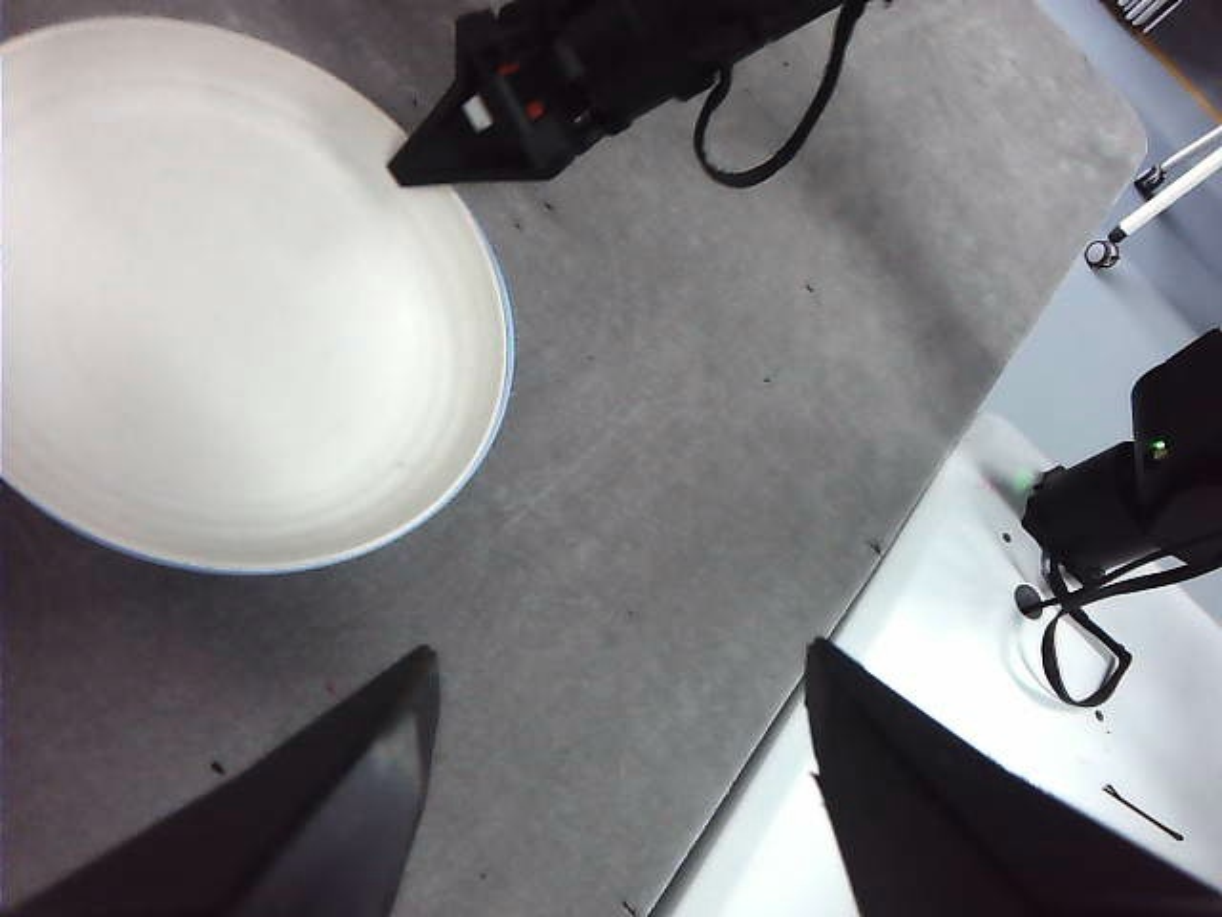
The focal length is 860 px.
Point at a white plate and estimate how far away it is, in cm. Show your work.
Pixel: (260, 335)
Edge pixels: (255, 41), (255, 570)
Span in pixels = 570 - 41 = 529 px
True span ≈ 19.0 cm
Depth = focal length * true span / span in pixels = 860 * 19.0 / 529 = 30.9 cm
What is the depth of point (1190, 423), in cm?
41.9
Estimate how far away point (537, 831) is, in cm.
32.9
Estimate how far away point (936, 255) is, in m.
0.589
